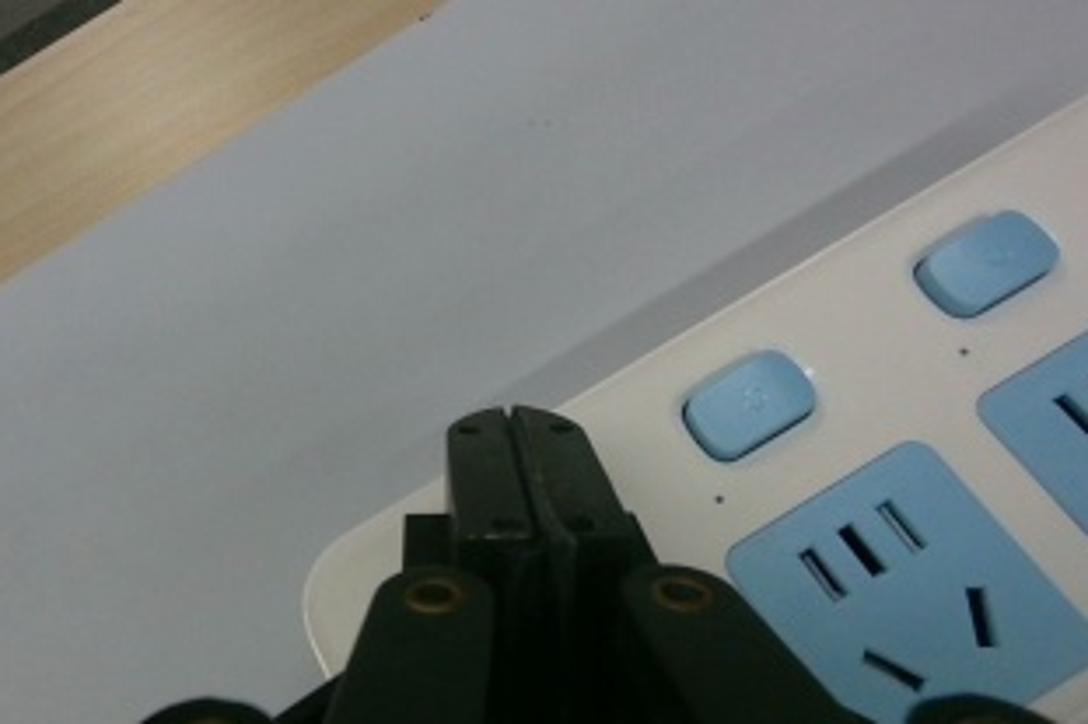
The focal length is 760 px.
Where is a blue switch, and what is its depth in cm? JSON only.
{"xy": [1002, 253], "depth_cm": 11.1}
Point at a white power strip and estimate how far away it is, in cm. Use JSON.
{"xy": [904, 362], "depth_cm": 11.0}
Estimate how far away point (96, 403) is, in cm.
16.9
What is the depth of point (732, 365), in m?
0.113
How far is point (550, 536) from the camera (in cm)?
7.8
